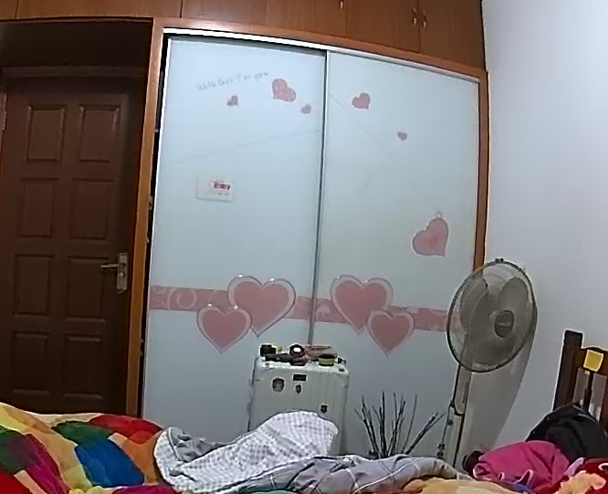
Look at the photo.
Q1. Report the depth value at the red plush toy located at <606, 492>. Measure in metres.
A1. Roughly 1.05 metres.

Q2. how far apart the red plush toy located at <606, 492> and pixel <31, 65>
Measure in metres.
A2. Around 3.15 metres.

Q3. Can you tell how far pixel <477, 63> is from the camera? Measure in metres.
A3. I'd estimate 2.63 metres.

Q4. What is the distance between the camera and pixel <89, 31>? Measure in metres.
A4. About 2.37 metres.

Q5. Is pixel <454, 232> at less than 1 metre from the camera? Reply YES or NO.
A5. NO.

Q6. What's the depth to pixel <31, 65>? Measure in metres.
A6. Somewhere near 2.74 metres.

Q7. Work out how far pixel <491, 255> is from the camera's viewpoint. Measure in metres.
A7. I'd say 2.54 metres.

